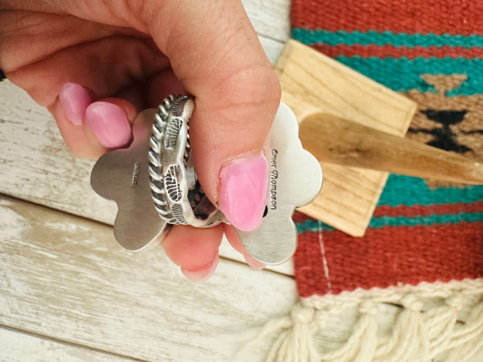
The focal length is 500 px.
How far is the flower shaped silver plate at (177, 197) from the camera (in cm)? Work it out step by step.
Opposite edges: (90, 179), (321, 179)
Actual size ≈ 5.5 cm
Apparent size = 321 − 90 = 231 px
Depth = focal length × actual size / apparent size = 500 × 5.5 / 231 = 11.9 cm
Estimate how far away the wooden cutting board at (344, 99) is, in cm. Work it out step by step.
Opposite edges: (364, 75), (301, 211)
Actual size ≈ 4.7 cm
Apparent size = √((364 − 301)² + (211 − 75)²) = 150 px
Depth = focal length × actual size / apparent size = 500 × 4.7 / 150 = 15.7 cm
